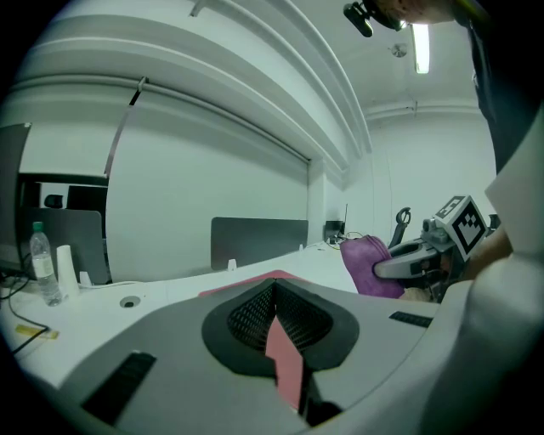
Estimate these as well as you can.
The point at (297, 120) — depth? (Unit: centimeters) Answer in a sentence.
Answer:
From the viewpoint of this photo, the point at (297, 120) is 108.1 centimeters away.
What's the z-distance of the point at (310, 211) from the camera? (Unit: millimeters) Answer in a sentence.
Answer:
Looking through the camera, the point at (310, 211) is about 1527 millimeters away.
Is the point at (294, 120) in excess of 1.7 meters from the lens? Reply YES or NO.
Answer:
NO
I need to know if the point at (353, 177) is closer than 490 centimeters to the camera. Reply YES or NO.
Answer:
YES
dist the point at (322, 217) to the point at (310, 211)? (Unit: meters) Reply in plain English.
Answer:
Straight-line distance, the point at (322, 217) to the point at (310, 211): 0.165 meters.
